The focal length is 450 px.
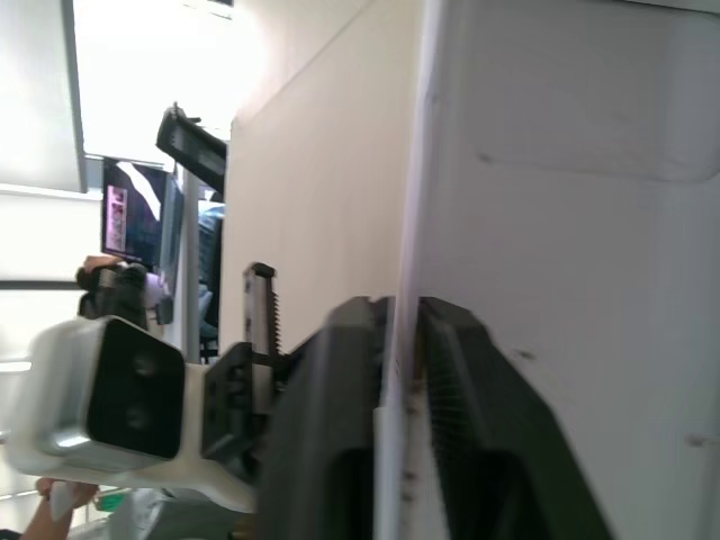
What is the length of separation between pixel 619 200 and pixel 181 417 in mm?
153

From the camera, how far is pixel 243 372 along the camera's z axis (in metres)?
0.16

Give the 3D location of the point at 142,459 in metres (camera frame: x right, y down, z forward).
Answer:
(-0.068, 0.061, 0.141)

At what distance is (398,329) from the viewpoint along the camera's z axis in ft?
0.29

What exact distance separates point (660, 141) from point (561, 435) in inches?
3.55

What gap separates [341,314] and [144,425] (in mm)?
97

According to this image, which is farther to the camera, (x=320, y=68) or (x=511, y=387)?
(x=320, y=68)

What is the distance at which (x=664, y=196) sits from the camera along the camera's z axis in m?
0.11

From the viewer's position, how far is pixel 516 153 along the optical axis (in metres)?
0.11

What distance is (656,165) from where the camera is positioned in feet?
0.37

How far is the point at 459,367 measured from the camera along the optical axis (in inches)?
2.72

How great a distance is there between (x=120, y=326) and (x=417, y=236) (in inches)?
4.24

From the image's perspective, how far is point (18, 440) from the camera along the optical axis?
119mm

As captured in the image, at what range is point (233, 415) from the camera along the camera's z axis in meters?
0.15

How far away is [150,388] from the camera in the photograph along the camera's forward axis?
146mm

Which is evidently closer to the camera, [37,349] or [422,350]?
[422,350]

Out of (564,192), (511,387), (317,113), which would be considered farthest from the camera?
(317,113)

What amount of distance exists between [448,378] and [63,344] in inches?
4.82

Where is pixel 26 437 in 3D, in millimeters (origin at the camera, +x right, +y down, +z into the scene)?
(-90, 46, 120)

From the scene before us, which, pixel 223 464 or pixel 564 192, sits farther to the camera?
pixel 223 464

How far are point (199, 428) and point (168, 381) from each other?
2.2cm

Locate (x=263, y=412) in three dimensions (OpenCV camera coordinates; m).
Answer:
(-0.032, 0.050, 0.157)

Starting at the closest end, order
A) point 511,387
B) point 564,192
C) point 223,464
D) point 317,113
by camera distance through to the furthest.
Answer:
point 511,387, point 564,192, point 223,464, point 317,113
